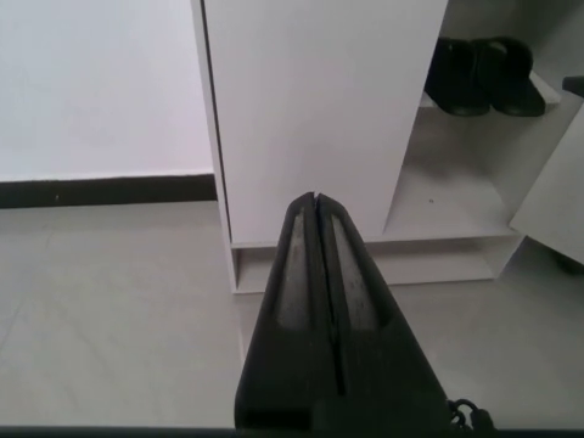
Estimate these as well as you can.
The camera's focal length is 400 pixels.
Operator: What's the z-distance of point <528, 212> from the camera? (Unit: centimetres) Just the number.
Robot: 53.1
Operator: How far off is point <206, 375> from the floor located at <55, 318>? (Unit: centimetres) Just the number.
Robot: 24.7
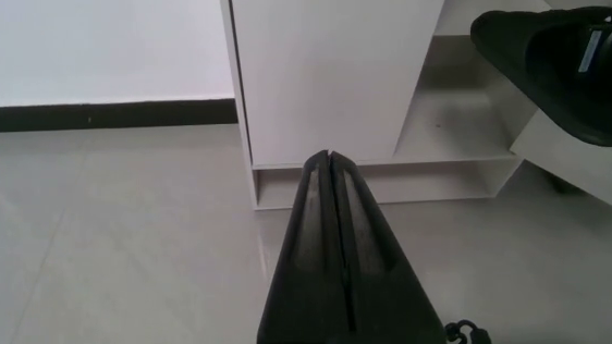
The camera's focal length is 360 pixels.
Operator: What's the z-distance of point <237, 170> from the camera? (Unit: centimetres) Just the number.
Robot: 65.6
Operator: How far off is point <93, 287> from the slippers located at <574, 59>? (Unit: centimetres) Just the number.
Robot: 63.4
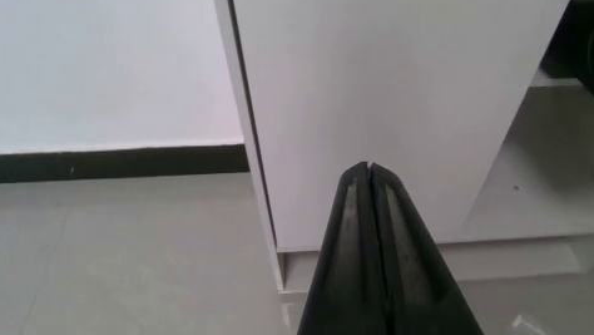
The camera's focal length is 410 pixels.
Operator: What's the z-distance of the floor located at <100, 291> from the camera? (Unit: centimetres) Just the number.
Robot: 54.9
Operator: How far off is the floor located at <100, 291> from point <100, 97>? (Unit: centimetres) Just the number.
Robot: 25.6
